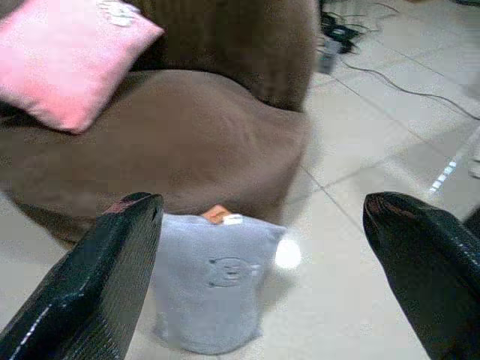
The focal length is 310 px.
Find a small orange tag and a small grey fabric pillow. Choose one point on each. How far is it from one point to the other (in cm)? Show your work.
Small orange tag: pixel (215, 215), depth: about 55.8 cm
Small grey fabric pillow: pixel (211, 266), depth: about 52.3 cm
Gap in the image plane: about 8.3 cm
Depth gap = 55.8 - 52.3 = 3.5 cm
Straight-line distance = sqrt(gap in the image plane^2 + depth gap^2) = sqrt(8.3^2 + 3.5^2) = 9.0 cm
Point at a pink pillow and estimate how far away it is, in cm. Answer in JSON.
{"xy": [69, 50], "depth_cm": 63.9}
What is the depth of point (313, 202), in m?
1.02
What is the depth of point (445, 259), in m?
0.07
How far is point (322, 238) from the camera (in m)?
0.93
